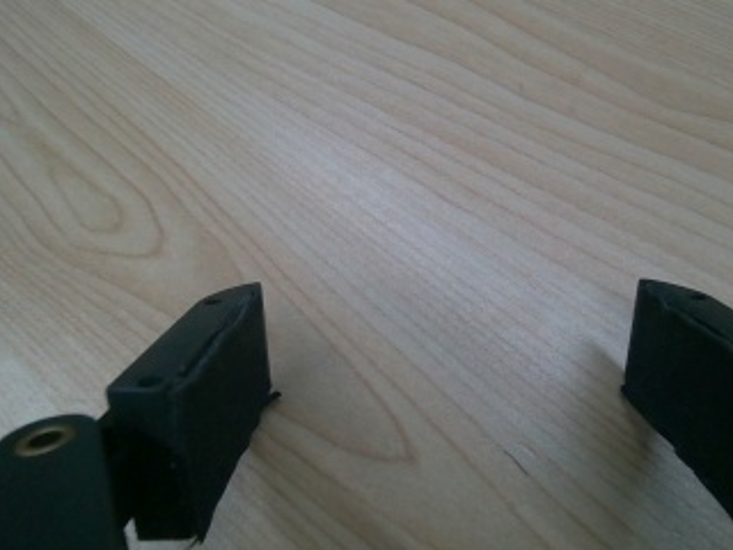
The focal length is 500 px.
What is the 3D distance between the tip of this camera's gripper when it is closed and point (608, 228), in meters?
0.046

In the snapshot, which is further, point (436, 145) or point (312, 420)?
point (436, 145)

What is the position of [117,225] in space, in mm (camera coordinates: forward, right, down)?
(129, -62, -12)

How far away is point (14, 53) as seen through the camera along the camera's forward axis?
0.166 meters

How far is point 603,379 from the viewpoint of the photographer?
0.329ft

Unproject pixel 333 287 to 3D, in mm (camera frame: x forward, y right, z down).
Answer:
(116, -7, 3)

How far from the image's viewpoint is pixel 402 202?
0.416 ft

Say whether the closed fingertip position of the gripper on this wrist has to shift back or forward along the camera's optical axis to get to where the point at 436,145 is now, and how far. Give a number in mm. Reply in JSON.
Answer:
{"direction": "forward", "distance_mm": 24}

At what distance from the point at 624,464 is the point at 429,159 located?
86 mm

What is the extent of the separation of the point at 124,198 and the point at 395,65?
0.283 ft

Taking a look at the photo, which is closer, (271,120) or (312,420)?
(312,420)

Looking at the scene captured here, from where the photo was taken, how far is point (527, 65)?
0.491ft

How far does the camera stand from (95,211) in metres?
0.132

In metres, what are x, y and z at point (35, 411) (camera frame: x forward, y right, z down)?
(0.107, -0.067, 0.028)

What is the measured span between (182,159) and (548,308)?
0.338ft

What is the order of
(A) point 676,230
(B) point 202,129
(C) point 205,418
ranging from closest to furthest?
(C) point 205,418
(A) point 676,230
(B) point 202,129

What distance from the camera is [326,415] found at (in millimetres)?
101

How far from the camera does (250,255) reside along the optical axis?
0.399ft

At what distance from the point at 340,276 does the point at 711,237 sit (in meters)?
0.091

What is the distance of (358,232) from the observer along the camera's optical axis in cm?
12.3

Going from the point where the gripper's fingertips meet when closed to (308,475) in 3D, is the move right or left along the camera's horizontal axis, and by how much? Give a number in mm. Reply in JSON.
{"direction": "left", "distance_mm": 29}

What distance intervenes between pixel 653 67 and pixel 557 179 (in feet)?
0.190

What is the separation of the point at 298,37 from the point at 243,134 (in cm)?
4.4

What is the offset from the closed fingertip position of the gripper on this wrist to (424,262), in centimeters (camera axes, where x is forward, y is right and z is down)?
(0.6, -0.4, -0.9)

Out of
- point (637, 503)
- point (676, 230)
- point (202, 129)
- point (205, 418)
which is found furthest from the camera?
point (202, 129)

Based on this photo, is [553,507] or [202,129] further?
[202,129]

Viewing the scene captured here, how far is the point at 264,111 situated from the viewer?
5.75 inches
